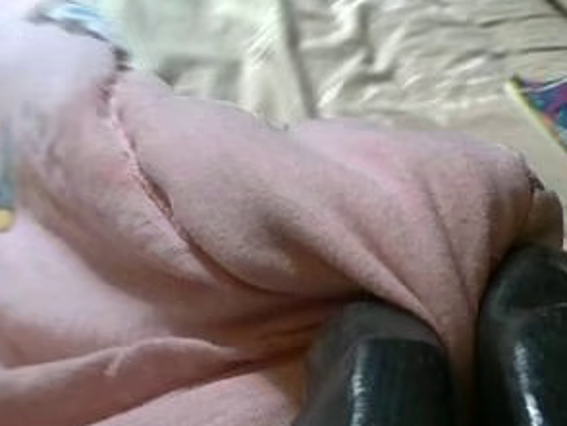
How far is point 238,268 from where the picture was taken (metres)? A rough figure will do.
I'd say 0.10 metres.
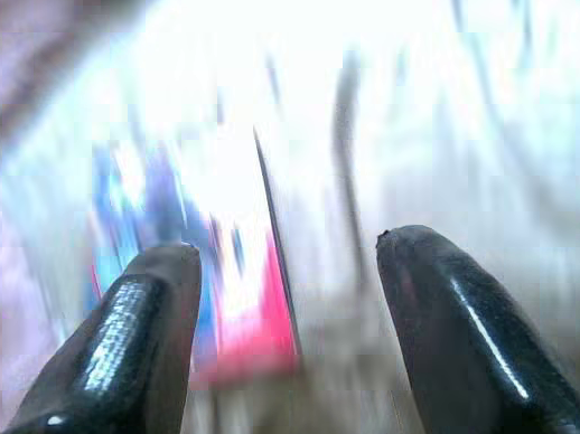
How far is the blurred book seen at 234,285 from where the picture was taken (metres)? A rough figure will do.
I'd say 0.34 metres.
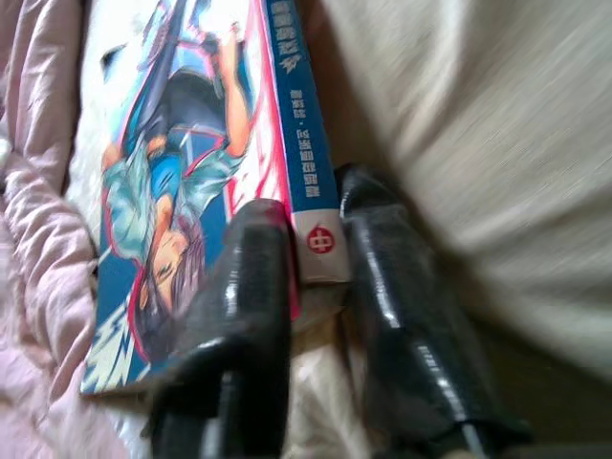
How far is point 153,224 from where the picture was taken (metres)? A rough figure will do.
I'd say 0.18 metres.
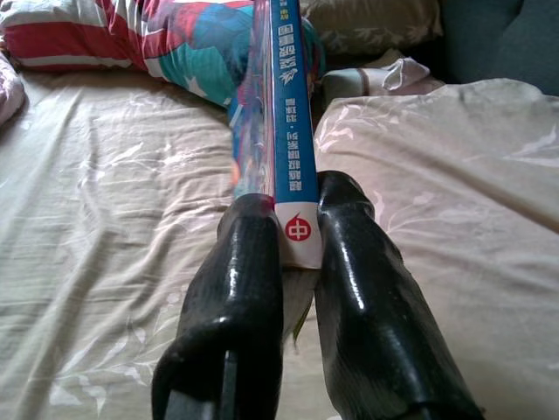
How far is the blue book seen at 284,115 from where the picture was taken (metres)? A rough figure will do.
I'd say 0.10 metres.
